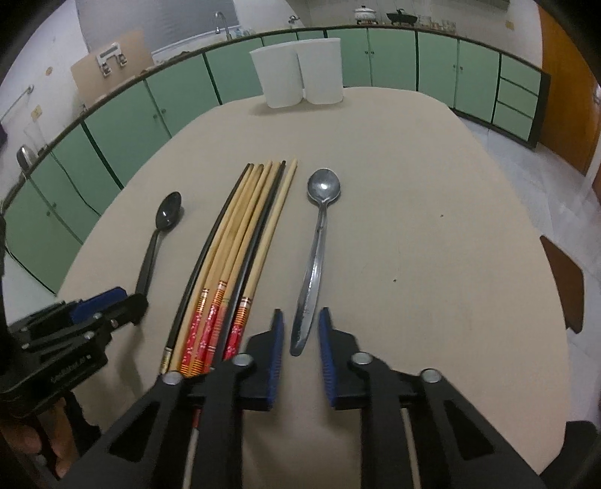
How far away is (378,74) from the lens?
5.255 feet

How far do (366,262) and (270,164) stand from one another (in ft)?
0.52

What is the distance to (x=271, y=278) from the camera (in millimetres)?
156

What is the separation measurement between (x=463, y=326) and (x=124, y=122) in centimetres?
158.4

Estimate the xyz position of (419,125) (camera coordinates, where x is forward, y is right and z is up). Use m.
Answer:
(0.263, 0.173, 0.190)

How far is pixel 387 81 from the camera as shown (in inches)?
63.19

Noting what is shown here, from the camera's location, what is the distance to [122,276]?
185 millimetres

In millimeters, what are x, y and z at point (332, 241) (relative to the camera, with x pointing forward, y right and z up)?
(165, 23, 11)

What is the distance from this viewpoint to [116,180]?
1013 millimetres

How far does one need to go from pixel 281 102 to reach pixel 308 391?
42.9cm

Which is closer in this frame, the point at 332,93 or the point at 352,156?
the point at 352,156

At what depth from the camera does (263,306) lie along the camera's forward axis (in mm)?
144

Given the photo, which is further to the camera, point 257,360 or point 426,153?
point 426,153

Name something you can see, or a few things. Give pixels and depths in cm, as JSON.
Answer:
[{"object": "metal spoon", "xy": [317, 241], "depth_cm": 16.5}]

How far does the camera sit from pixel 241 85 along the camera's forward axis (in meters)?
1.32

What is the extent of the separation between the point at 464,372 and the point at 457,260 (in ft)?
0.26

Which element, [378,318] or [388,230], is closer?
[378,318]

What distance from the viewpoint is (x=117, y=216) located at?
0.866 ft
